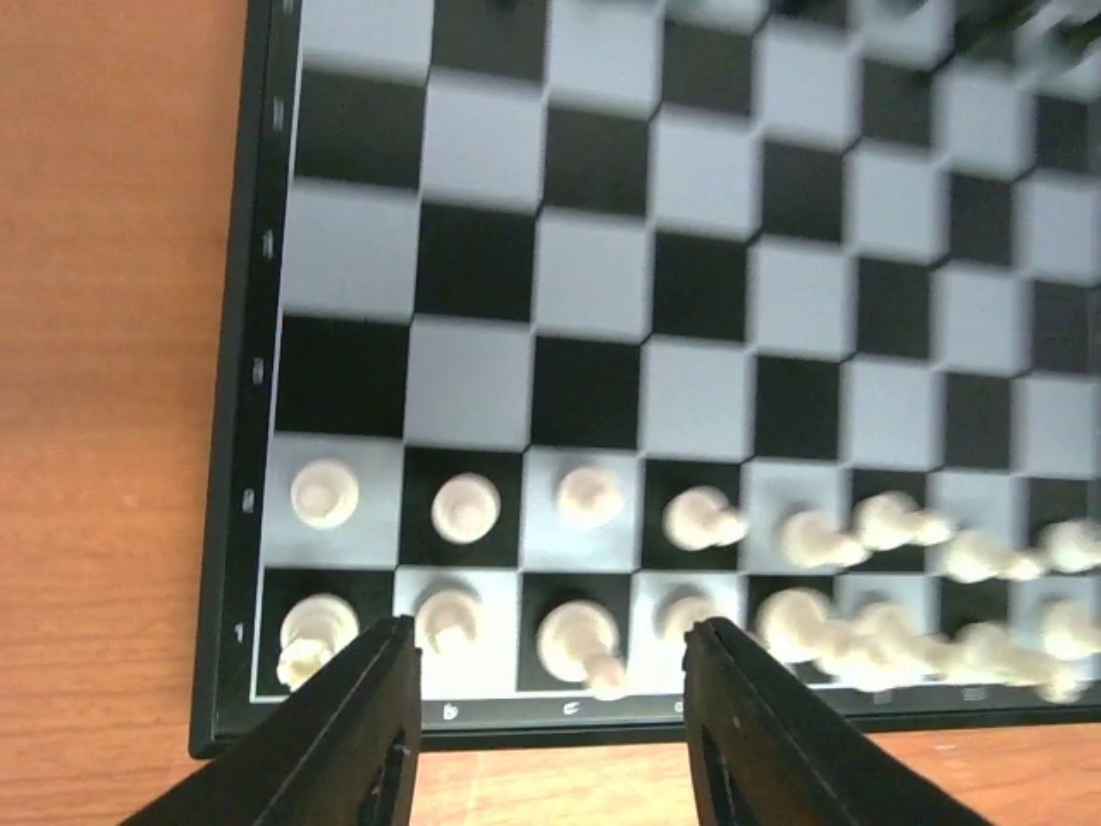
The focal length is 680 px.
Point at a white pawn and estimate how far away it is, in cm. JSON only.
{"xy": [701, 520], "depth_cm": 17.7}
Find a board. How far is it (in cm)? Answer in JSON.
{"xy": [675, 248], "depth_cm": 18.8}
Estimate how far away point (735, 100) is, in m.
0.19
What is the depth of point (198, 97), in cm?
17.9
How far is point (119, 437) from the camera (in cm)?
17.2
